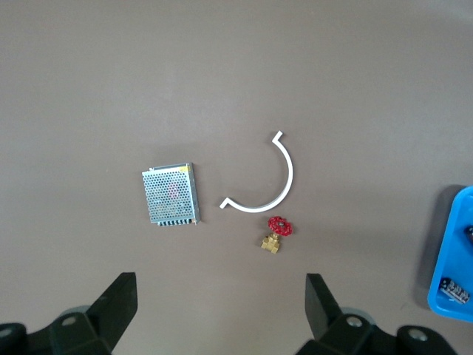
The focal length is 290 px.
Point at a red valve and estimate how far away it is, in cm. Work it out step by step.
Location: (279, 225)
Opposite edges: (270, 219), (291, 233)
Apparent size = sqrt((291 - 270)**2 + (233 - 219)**2) = 25 px
True size ~ 5.1 cm
Distance = focal length * true size / apparent size = 290 * 5.1 / 25 = 59.2 cm
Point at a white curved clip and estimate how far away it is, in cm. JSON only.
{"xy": [252, 210], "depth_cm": 59.0}
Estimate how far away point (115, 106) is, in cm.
62.5
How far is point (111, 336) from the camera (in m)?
0.123
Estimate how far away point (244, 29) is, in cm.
57.2
